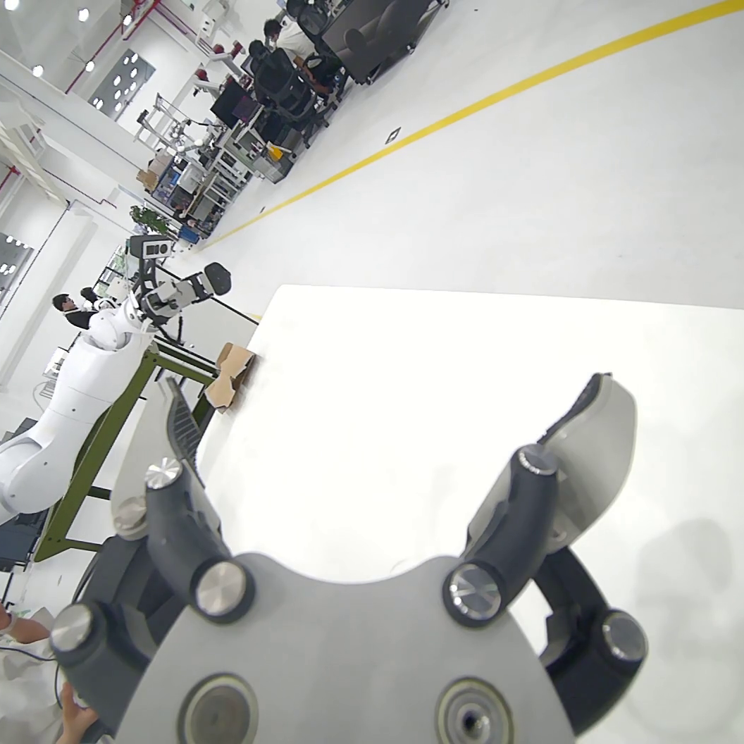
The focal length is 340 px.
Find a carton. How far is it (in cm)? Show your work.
Pixel: (232, 377)
Endpoints: (213, 407), (242, 346)
Apparent size = sqrt((242 - 213)^2 + (407 - 346)^2) = 68 px
True size ≈ 15.5 cm
Depth = focal length * true size / apparent size = 340 * 15.5 / 68 = 77.5 cm
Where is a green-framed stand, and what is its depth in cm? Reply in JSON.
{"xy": [107, 434], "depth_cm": 90.5}
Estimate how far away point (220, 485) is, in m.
0.649
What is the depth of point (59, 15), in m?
4.014
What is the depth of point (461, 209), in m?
1.540
